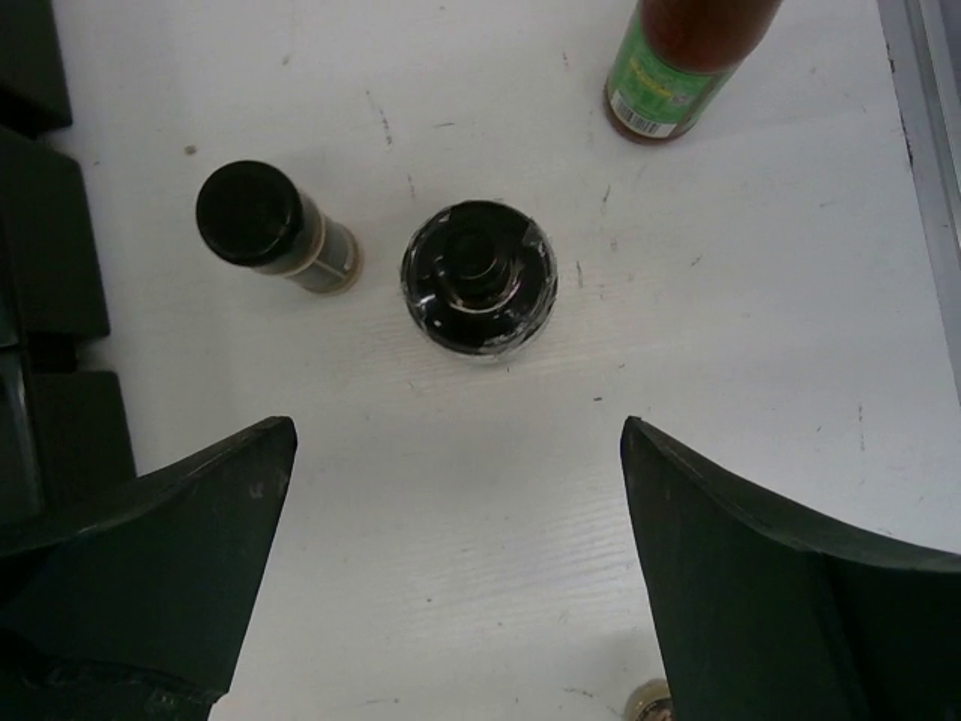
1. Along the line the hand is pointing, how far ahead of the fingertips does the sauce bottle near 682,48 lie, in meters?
approximately 0.160 m
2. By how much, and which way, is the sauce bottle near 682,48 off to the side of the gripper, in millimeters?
right: 84 mm
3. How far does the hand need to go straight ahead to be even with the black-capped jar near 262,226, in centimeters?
approximately 10.1 cm
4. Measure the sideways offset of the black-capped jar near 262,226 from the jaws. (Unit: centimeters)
left: 7.8 cm
